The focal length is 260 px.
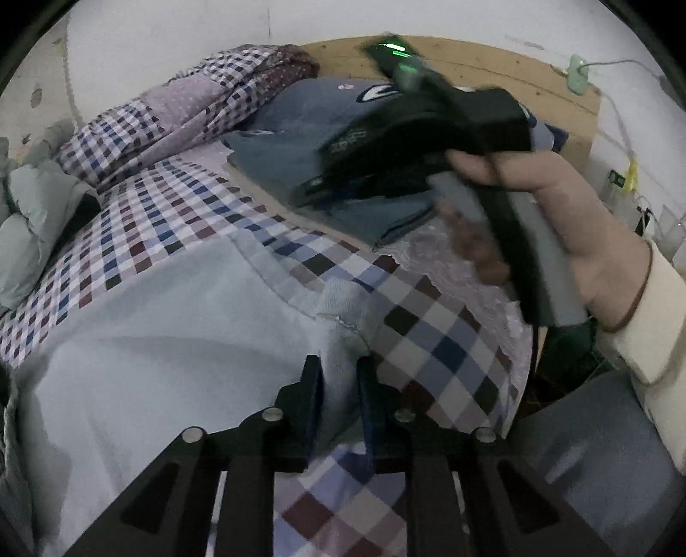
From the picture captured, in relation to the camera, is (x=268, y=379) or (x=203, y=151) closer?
(x=268, y=379)

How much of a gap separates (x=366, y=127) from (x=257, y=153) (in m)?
0.269

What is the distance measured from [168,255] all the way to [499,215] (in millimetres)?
349

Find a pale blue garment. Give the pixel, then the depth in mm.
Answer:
[141,342], 172 mm

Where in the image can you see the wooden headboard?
(471, 55)

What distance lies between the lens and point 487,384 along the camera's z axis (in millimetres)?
175

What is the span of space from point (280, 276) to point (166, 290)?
11.1cm

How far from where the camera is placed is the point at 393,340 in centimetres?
19.0

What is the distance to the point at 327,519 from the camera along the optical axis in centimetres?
11.1

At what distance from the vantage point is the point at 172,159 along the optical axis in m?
0.604

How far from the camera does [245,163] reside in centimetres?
34.3

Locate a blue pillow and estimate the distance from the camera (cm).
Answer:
(309,103), 67.5 cm

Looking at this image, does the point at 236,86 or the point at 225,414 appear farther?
the point at 236,86

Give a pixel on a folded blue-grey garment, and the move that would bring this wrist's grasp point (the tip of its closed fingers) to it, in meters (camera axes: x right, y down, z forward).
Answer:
(356, 214), offset (0.017, -0.113, 0.110)

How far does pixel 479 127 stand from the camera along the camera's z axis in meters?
0.092

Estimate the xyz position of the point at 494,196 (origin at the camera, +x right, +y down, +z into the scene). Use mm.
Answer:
(85, -54, 118)

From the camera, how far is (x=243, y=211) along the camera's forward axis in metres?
0.366

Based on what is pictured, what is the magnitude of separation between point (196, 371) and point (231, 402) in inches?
1.44

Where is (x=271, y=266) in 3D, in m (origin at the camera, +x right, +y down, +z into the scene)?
(-0.058, -0.027, 0.224)

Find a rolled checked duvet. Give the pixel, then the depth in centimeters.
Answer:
(194, 112), 57.5 centimeters

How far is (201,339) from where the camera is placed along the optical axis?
179 mm

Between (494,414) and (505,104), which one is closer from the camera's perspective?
(505,104)

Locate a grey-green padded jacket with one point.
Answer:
[34,223]
